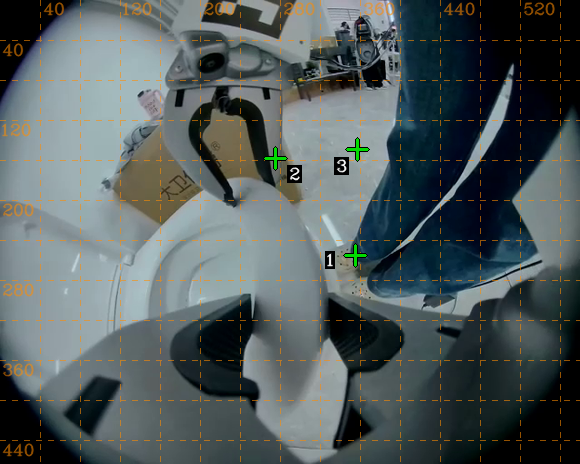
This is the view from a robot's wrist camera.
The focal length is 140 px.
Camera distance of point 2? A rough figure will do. 0.11 metres
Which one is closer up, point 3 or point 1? point 1
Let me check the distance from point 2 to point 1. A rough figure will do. 0.46 metres
